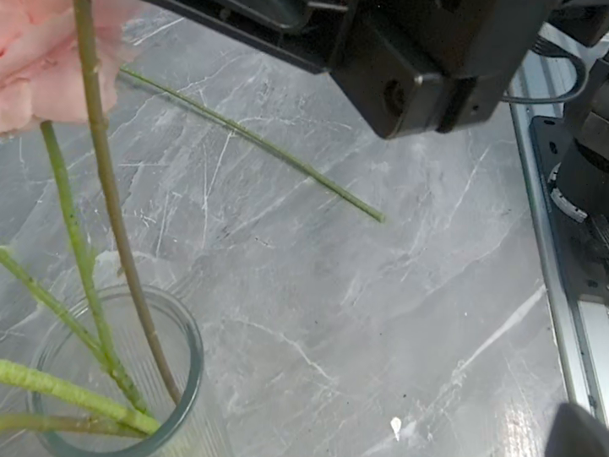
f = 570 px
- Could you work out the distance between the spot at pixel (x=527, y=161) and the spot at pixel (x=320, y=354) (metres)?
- 0.288m
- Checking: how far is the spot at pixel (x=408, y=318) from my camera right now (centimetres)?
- 47.8cm
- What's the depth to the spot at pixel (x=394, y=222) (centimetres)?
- 53.0cm
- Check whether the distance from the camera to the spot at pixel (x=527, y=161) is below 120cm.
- yes
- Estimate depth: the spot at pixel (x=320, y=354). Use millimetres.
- 457mm
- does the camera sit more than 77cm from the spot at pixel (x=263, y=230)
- no
